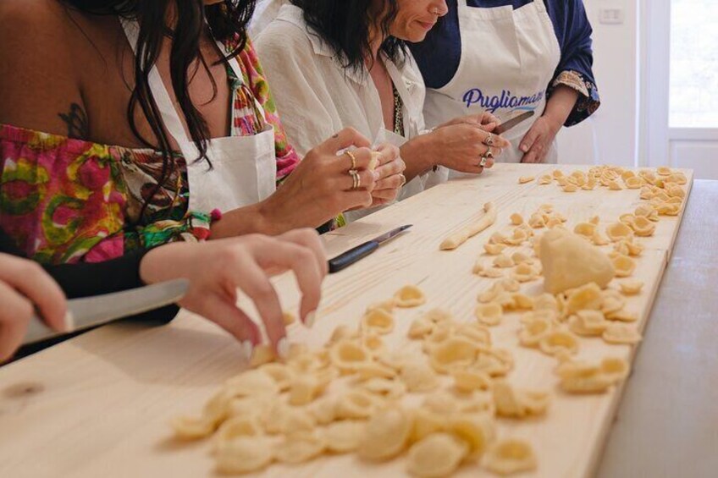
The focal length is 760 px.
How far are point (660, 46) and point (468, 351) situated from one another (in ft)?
13.6

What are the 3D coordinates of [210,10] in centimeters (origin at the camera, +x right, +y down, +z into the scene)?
(-25, -39, 130)

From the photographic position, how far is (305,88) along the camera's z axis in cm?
156

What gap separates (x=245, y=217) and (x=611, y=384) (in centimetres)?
70

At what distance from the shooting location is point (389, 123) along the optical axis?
1.82 m

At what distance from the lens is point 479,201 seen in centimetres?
138

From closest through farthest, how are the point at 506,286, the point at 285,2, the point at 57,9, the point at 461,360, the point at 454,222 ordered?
the point at 461,360 < the point at 506,286 < the point at 57,9 < the point at 454,222 < the point at 285,2

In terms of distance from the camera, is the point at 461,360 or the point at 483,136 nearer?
the point at 461,360

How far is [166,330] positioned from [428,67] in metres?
1.49

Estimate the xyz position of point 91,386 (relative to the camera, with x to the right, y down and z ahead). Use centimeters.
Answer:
(-23, 13, 65)

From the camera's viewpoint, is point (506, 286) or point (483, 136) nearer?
point (506, 286)

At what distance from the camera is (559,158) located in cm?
284

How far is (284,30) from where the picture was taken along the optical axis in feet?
5.21

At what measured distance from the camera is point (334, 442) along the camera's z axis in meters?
0.52

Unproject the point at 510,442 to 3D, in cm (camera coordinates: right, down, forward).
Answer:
(10, 13, 50)

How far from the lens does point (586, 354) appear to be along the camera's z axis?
658 mm

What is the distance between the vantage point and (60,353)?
0.72 m

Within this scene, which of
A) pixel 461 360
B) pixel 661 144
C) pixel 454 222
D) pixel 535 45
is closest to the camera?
pixel 461 360

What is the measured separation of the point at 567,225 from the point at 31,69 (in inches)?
30.7

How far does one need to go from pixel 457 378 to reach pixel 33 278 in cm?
32

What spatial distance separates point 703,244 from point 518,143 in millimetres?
1176

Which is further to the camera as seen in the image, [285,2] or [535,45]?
[535,45]

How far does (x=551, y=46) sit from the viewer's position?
2223mm
